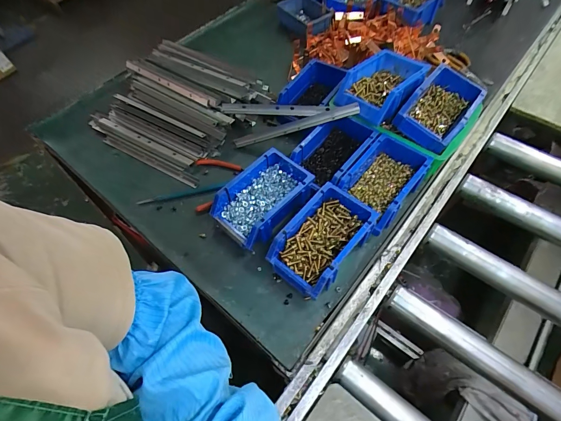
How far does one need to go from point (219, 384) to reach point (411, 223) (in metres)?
0.440

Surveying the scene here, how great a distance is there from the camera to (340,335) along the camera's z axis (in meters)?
0.474

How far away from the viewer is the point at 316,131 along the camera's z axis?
0.567 m

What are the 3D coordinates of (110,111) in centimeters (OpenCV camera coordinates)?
(-38.1, -22.3, 69.9)

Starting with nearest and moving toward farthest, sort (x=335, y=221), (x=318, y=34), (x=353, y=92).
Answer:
(x=335, y=221), (x=353, y=92), (x=318, y=34)

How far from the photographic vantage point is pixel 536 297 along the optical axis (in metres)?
0.516

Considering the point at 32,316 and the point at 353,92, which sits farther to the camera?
the point at 353,92

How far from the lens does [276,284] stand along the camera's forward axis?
49.7 centimetres

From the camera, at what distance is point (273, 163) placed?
559 millimetres

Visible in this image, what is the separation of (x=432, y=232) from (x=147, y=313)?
49.8 cm

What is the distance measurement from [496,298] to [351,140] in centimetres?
100.3

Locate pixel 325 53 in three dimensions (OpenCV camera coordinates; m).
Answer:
(0.112, -0.393, 0.776)

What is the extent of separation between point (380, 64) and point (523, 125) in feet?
3.305

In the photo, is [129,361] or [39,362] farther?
[129,361]

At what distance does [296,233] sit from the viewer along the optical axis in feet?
1.616

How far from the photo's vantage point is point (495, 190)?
60.3 cm

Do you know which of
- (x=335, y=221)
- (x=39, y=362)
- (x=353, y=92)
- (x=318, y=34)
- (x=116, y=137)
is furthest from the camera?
(x=318, y=34)

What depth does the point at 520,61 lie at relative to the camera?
782 mm

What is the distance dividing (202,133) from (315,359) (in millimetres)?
469

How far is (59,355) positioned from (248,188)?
1.291 feet

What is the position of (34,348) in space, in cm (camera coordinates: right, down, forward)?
(-13.1, 7.4, 16.6)

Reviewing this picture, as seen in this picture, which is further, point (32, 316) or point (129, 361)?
point (129, 361)

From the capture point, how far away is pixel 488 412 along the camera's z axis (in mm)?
598
